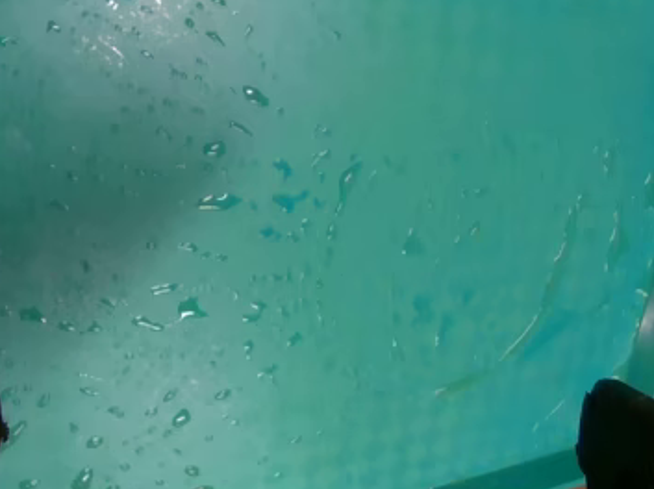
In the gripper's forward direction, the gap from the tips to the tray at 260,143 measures 14.9 cm.
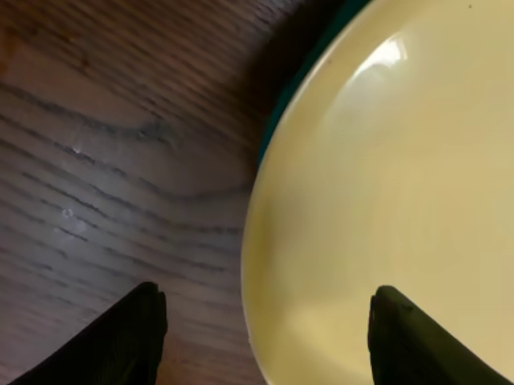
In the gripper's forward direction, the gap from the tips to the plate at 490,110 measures 5.6 cm.
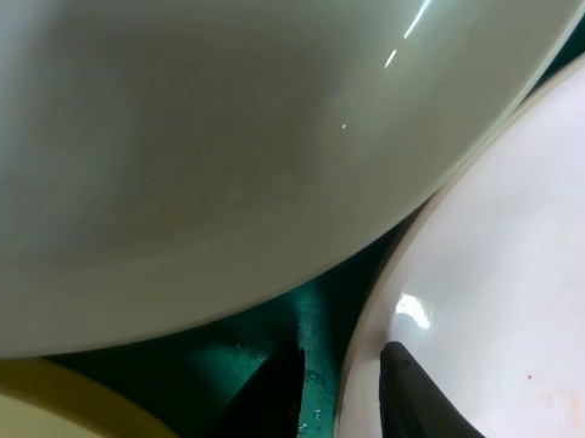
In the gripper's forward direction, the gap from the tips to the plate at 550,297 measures 1.9 cm.
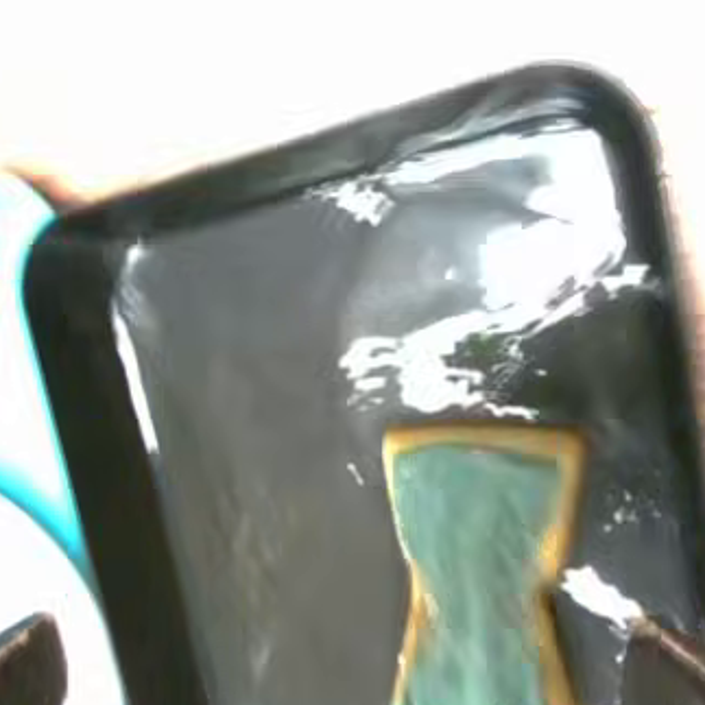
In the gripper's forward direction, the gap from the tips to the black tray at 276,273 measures 14.9 cm.
